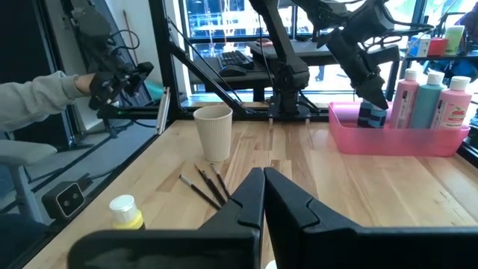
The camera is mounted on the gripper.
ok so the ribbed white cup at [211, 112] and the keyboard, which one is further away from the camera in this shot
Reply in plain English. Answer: It would be the keyboard.
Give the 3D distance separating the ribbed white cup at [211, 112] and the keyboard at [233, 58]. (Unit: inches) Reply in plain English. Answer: That's roughly 29.8in.
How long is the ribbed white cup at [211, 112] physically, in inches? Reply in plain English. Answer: 4.9in end to end.
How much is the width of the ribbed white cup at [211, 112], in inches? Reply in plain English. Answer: Around 2.6in across.
